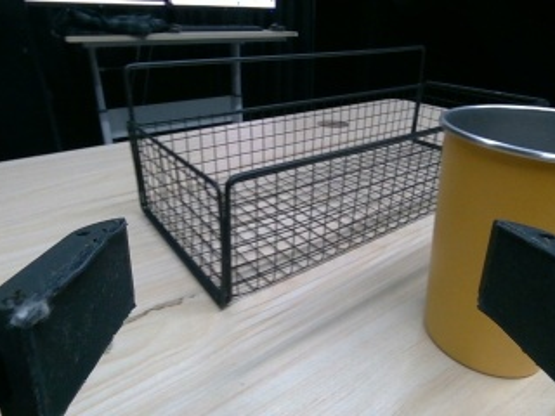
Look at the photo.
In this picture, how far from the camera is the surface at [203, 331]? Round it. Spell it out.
twenty centimetres
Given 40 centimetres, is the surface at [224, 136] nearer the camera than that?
no
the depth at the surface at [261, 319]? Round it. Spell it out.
twenty-one centimetres
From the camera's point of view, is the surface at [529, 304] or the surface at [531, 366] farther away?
the surface at [531, 366]
